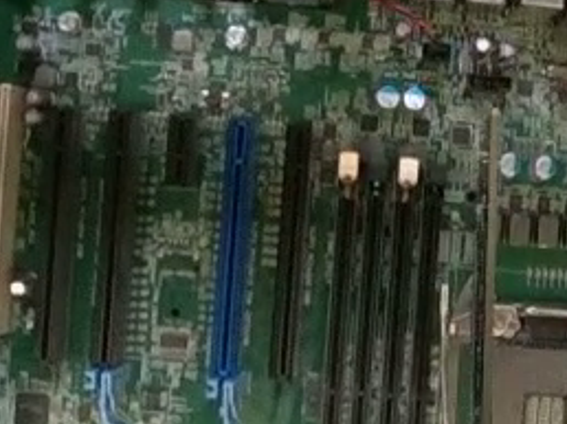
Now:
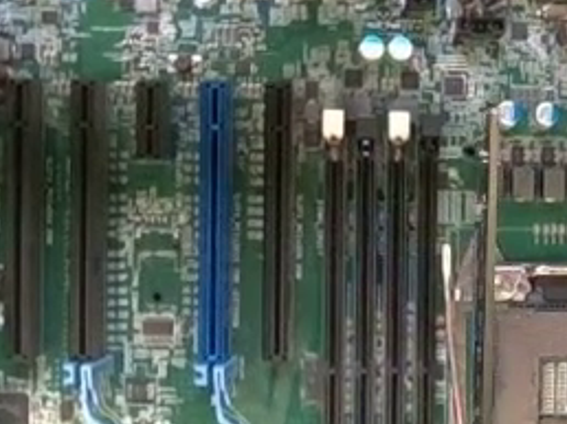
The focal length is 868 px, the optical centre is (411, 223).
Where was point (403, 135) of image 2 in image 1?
[411, 179]
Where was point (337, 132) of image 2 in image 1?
[351, 173]
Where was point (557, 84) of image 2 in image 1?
[556, 139]
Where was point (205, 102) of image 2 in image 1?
[231, 136]
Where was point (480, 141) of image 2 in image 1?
[482, 188]
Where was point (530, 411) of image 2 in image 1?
out of view
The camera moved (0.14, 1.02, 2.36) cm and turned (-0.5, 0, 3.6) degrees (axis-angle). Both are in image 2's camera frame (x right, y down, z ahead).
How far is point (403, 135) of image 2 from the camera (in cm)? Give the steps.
Same point in image 1: (411, 179)
Lens distortion: small
With the camera's turn undone = (411, 179) rotated by (0.5, 0, -3.6) degrees = (408, 171)
Disparity in y = 171 - 135 = 36 px
Pixels from centre = 171 - 223 = -52 px
Depth = (focal length · move down - pixels from centre · move ahead) / disparity = (868 · 1.02 - (-52) · 2.36) / 36 = (885.36 - (-122.72)) / 36 = 1008.08 / 36 = 28.0 cm
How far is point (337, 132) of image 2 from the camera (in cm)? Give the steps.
Same point in image 1: (351, 173)
Lens distortion: small
With the camera's turn undone = (351, 173) rotated by (0.5, 0, -3.6) degrees = (348, 169)
Disparity in y = 169 - 132 = 37 px
Pixels from centre = 169 - 223 = -54 px
Depth = (focal length · move down - pixels from centre · move ahead) / disparity = (868 · 1.02 - (-54) · 2.36) / 37 = (885.36 - (-127.44)) / 37 = 1012.8 / 37 = 27.4 cm
